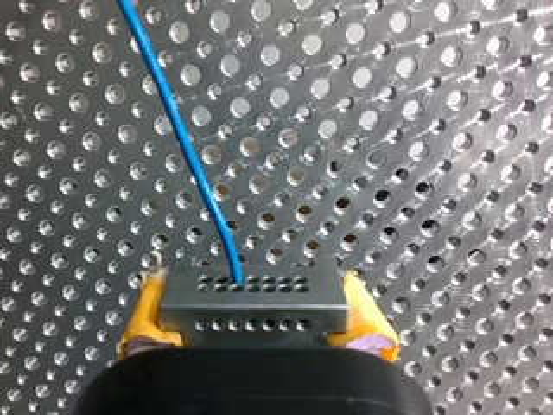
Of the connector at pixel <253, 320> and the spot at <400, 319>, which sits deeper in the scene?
The farther one is the spot at <400, 319>.
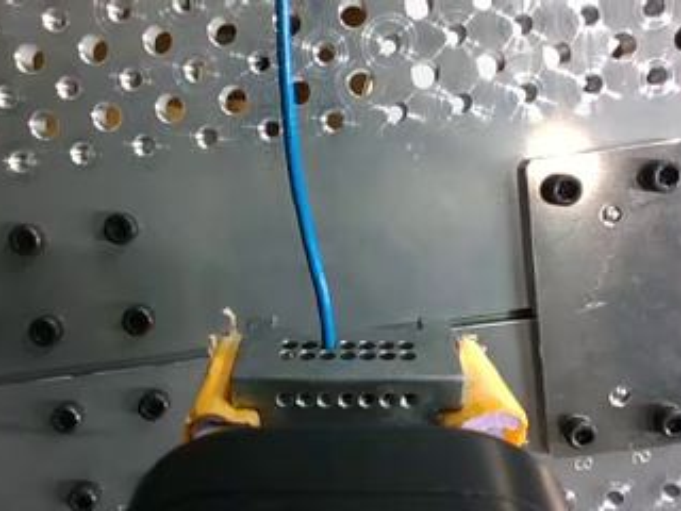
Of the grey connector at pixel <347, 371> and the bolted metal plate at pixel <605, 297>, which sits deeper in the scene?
The farther one is the bolted metal plate.
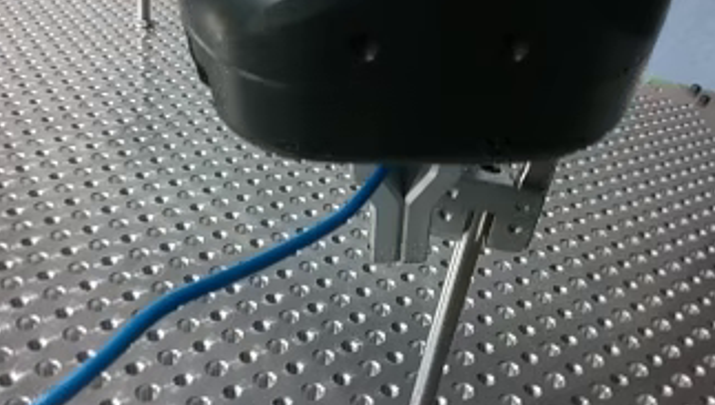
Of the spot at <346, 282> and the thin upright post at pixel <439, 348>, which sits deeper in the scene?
The farther one is the spot at <346, 282>.
